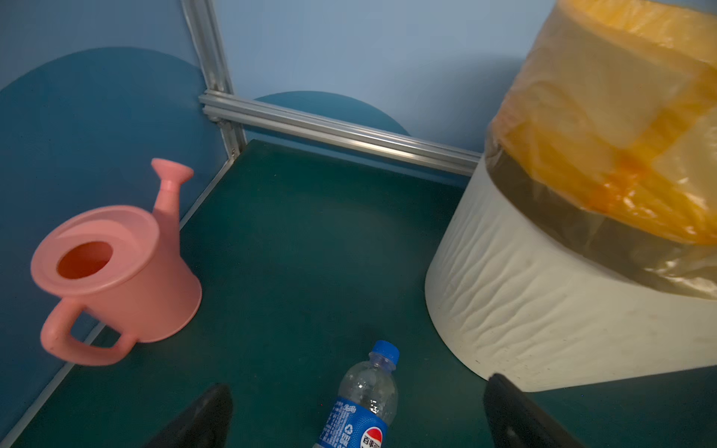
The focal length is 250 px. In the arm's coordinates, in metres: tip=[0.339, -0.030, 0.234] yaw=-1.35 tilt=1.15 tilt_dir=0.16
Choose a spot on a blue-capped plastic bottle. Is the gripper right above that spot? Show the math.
Blue-capped plastic bottle: pixel (365, 404)
Where the gripper would land: (326, 435)
Gap right in the image ~ 0.035 m
Gap up in the image ~ 0.023 m
Image right, in the arm's axes = (cos(yaw), sin(yaw)) = (cos(-1.35), sin(-1.35)) = (0.219, -0.976)
Image up, in the arm's axes = (-sin(yaw), cos(yaw)) = (0.976, 0.219)
Move = gap right * image right + gap up * image up = 0.035 * (0.219, -0.976) + 0.023 * (0.976, 0.219) = (0.030, -0.029) m
Goal = tip + move = (0.339, -0.030) + (0.030, -0.029) = (0.369, -0.059) m
Distance to move = sqrt(0.030**2 + (-0.029)**2) = 0.042 m
Lined up (within 0.02 m)? 0.042 >= 0.02, so no
